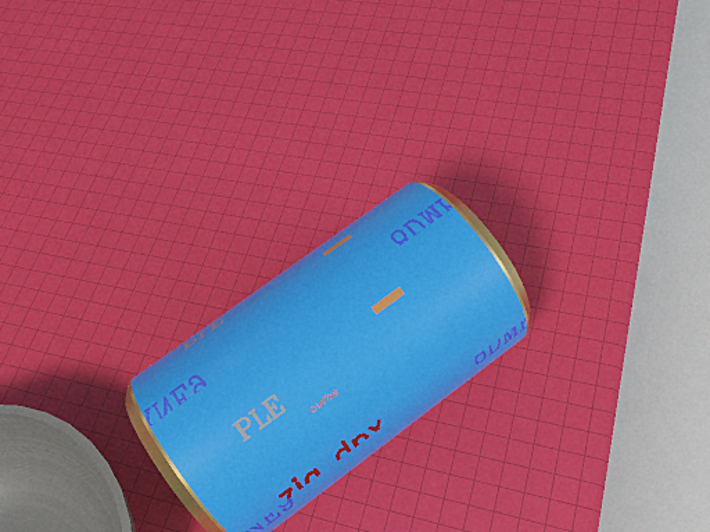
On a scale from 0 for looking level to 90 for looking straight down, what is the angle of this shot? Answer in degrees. 60
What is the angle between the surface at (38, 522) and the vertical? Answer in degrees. 90
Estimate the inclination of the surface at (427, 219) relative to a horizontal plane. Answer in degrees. 7
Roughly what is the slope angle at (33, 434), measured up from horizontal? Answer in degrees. 63
